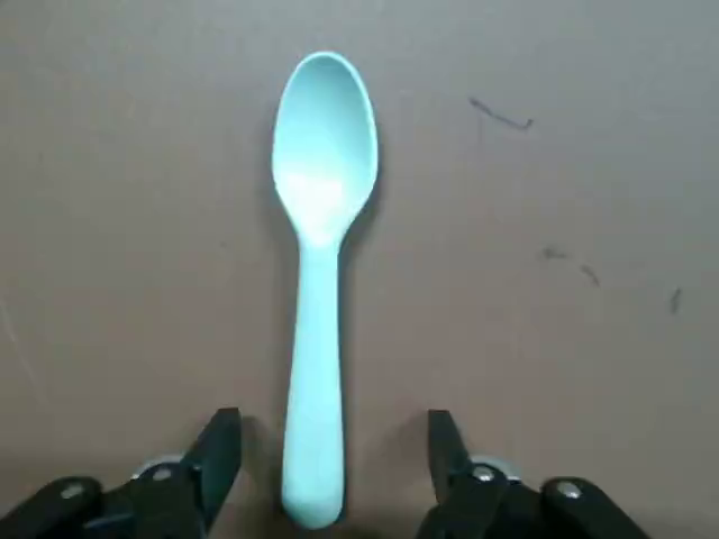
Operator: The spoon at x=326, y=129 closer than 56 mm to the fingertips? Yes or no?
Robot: no
